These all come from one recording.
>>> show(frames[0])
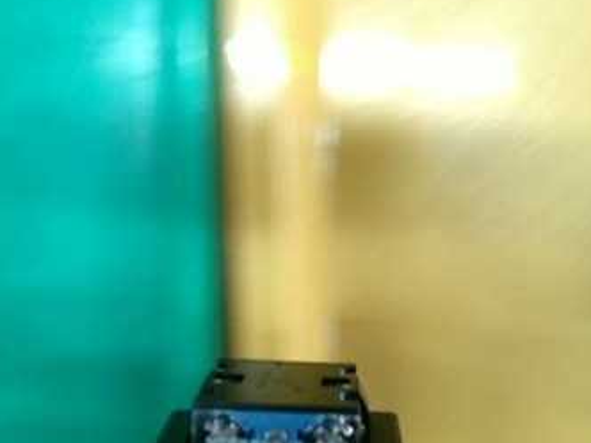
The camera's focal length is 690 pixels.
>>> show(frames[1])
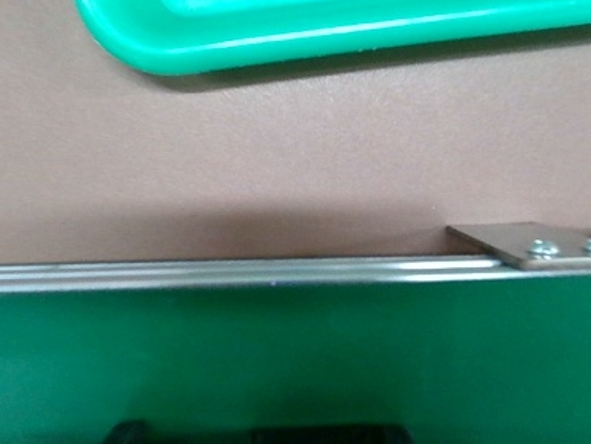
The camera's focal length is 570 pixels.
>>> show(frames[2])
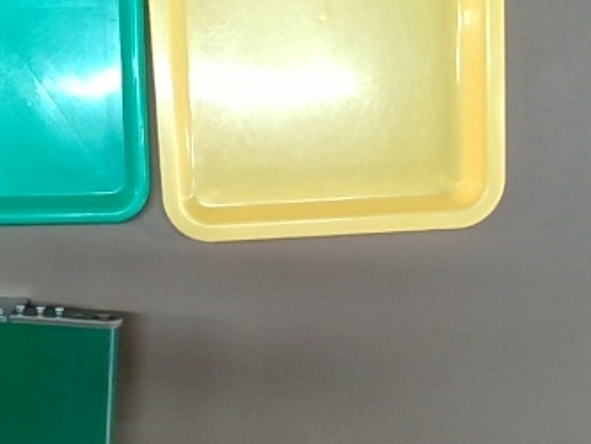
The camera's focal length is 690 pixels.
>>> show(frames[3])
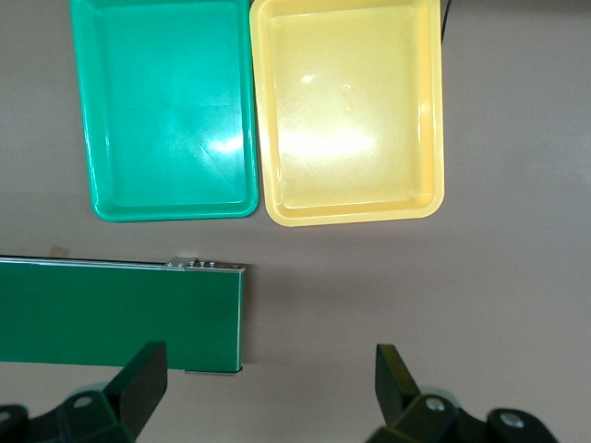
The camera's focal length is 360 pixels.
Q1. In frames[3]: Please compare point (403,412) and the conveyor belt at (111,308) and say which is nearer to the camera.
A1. Point (403,412), by the look of it.

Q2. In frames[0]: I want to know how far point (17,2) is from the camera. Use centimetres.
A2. I'd say 21 cm.

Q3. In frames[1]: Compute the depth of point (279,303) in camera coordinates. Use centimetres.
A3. Estimated at 16 cm.

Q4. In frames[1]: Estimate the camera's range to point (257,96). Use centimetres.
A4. 20 cm.

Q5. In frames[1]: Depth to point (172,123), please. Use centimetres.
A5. Estimated at 21 cm.

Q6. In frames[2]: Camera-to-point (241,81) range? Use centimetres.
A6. It's about 55 cm away.

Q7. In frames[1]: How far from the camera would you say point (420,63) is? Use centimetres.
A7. Close to 20 cm.

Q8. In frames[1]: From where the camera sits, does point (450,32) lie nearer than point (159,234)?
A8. Yes.

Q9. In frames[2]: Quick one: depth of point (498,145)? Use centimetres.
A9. Roughly 55 cm.

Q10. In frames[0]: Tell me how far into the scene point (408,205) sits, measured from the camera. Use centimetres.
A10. 21 cm.

